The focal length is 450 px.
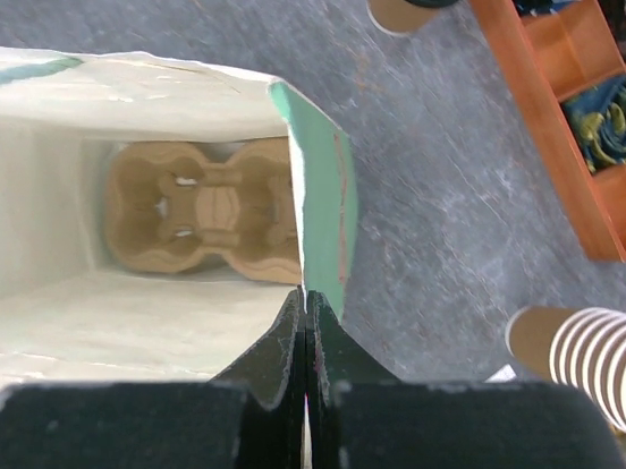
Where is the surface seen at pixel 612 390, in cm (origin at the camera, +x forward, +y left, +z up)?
(31.0, -21.3, -11.1)

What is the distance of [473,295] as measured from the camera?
464 mm

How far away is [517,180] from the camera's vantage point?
1.547 feet

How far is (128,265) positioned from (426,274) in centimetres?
28.5

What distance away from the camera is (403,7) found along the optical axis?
381 millimetres

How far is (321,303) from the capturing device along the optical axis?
130 millimetres

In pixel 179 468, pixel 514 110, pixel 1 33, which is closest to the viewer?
pixel 179 468

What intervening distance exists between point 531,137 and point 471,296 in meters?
0.182

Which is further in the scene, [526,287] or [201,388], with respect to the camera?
[526,287]

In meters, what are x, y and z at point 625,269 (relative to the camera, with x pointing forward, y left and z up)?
(0.491, -0.350, -0.039)

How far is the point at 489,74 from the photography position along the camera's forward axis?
18.37 inches

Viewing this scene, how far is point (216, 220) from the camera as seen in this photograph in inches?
14.42

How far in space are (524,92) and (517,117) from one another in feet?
0.092

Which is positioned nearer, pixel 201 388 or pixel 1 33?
pixel 201 388

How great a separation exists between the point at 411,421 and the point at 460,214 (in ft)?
1.494

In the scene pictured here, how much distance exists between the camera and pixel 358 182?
445 millimetres

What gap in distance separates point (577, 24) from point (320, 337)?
510mm

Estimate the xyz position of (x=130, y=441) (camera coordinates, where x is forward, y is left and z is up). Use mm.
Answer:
(31, 13, -15)

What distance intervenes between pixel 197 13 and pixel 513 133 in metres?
0.342

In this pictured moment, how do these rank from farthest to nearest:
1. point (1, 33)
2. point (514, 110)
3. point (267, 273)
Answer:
point (514, 110)
point (1, 33)
point (267, 273)

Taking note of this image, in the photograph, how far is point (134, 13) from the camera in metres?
0.414

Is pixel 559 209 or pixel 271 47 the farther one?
pixel 559 209

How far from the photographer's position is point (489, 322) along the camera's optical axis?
18.37 inches
